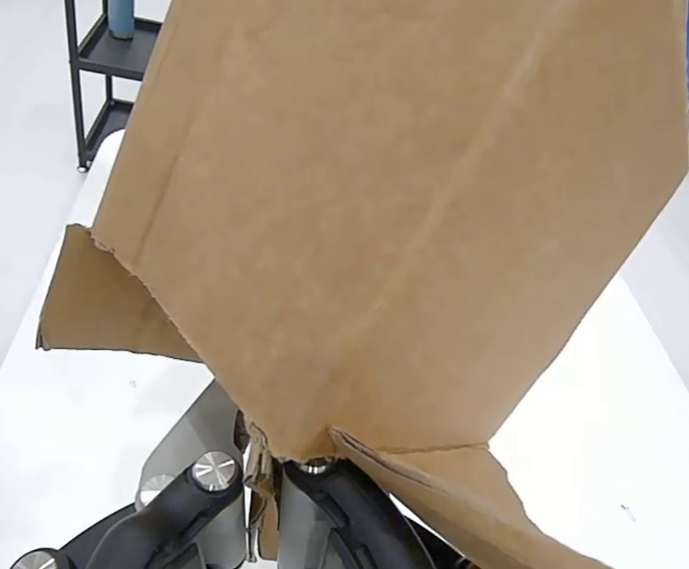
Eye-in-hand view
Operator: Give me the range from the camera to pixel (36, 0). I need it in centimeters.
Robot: About 194.3 centimeters.
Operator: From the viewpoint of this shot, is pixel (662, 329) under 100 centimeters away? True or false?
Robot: false
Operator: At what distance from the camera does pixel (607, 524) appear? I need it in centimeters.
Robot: Roughly 35.1 centimeters from the viewpoint.
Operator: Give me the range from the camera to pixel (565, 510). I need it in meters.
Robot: The depth is 0.348 meters.
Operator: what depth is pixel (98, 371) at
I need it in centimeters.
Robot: I'd say 30.7 centimeters.
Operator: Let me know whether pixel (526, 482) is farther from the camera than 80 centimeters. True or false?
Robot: false
